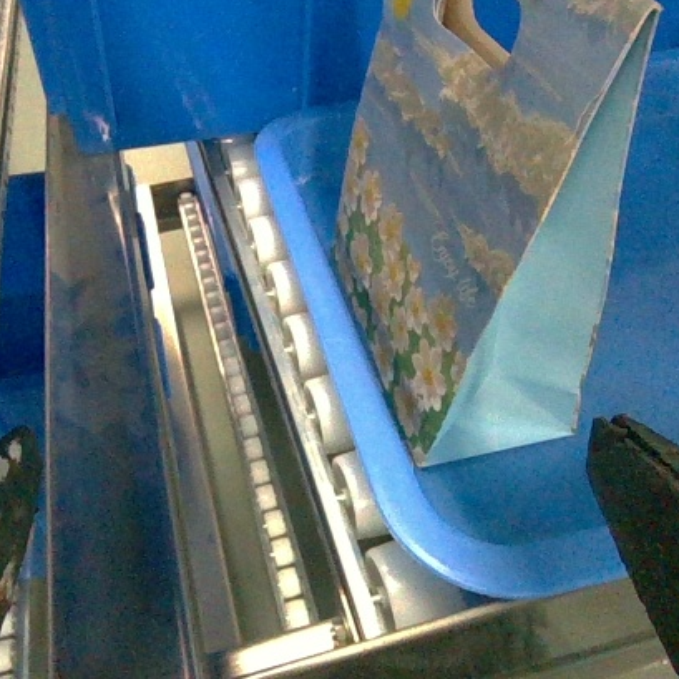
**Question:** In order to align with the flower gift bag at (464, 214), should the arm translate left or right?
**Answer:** Right

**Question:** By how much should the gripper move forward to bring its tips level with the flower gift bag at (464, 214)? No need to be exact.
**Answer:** 0.10 metres

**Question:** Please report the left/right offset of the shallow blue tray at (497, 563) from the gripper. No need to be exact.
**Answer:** Right: 0.06 metres

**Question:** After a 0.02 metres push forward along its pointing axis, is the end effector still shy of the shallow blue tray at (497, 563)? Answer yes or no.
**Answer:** Yes

